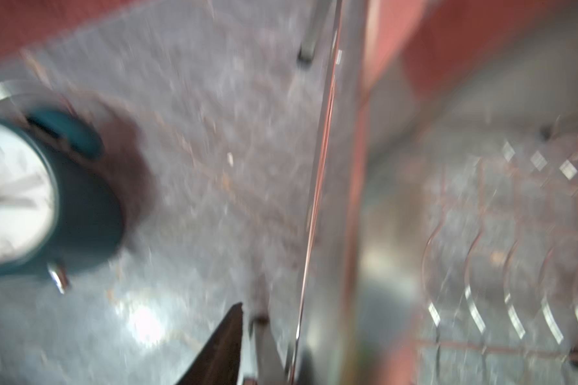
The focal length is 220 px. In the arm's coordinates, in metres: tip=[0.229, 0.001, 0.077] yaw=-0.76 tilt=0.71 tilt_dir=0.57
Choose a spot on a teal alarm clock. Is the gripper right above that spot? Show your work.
Teal alarm clock: pixel (35, 199)
Where the gripper would land: (270, 285)
Error right in the picture ≈ -0.114 m
Error up in the picture ≈ 0.047 m
Picture right, in the arm's axes = (cos(yaw), sin(yaw)) = (cos(-0.76), sin(-0.76)) = (0.725, -0.689)
Picture up, in the arm's axes = (-sin(yaw), cos(yaw)) = (0.689, 0.725)
Move = error right · picture right + error up · picture up = -0.114 · (0.725, -0.689) + 0.047 · (0.689, 0.725) = (-0.050, 0.113) m
Target = tip + move = (0.229, 0.001) + (-0.050, 0.113) = (0.179, 0.114) m
Length of the move = √((-0.050)² + 0.113²) = 0.124 m
Lined up (within 0.02 m)? 0.124 ≥ 0.02, so no
